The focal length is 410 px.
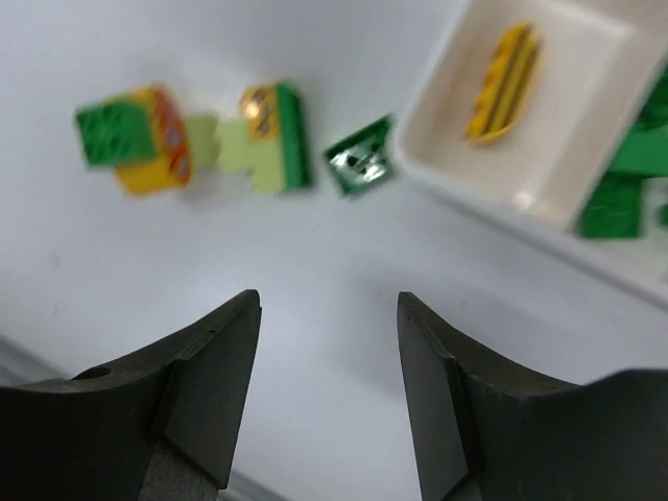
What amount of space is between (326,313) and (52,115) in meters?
0.25

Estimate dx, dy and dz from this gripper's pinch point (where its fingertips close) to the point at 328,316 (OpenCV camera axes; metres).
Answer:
(-0.005, 0.029, 0.137)

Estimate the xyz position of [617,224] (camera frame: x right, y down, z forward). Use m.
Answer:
(0.157, -0.013, 0.232)

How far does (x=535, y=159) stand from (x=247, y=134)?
179 mm

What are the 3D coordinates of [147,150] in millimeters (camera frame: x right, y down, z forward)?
(-110, -54, 228)

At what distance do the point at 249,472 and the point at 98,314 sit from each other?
16.8 centimetres

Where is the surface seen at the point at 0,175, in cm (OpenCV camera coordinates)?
(-26.5, -5.5, 31.3)

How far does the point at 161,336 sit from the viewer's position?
30.8cm

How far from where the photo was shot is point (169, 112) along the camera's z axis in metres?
0.25

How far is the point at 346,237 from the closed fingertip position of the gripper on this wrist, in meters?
0.13

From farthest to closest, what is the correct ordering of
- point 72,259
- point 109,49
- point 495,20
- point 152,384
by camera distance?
point 72,259 → point 109,49 → point 495,20 → point 152,384

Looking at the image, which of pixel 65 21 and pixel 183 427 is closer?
pixel 183 427

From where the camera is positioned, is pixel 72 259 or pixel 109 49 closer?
pixel 109 49

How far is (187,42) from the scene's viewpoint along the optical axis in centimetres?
27.9

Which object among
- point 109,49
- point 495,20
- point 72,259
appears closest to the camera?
point 495,20

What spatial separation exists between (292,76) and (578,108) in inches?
7.10

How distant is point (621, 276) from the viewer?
0.25m

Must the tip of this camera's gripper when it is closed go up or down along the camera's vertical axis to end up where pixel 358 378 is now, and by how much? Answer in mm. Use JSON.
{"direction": "down", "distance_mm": 73}

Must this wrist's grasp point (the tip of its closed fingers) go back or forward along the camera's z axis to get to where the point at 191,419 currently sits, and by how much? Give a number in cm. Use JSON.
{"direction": "back", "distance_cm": 6.4}

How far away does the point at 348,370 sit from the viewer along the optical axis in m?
0.29

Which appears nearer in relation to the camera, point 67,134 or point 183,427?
point 183,427

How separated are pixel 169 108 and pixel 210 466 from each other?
220 millimetres

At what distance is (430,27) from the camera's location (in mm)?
254

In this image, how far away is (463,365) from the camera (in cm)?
8.1

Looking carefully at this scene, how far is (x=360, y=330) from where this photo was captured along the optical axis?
28.4 centimetres

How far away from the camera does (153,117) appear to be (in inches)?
9.22

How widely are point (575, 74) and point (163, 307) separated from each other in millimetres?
318
